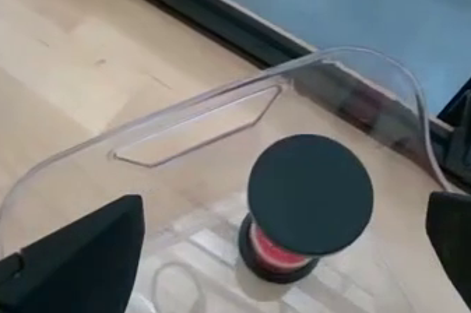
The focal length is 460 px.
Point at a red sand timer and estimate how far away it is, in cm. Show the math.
Location: (301, 213)
Opposite edges: (247, 199), (368, 222)
Span in pixels = √((368 - 247)² + (222 - 199)²) = 123 px
Actual span ≈ 4.4 cm
Depth = focal length × actual span / span in pixels = 460 × 4.4 / 123 = 16.5 cm
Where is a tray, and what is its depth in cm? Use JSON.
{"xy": [83, 168], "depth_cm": 27.2}
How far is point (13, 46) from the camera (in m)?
0.304
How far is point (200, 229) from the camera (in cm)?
26.0
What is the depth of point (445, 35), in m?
1.384
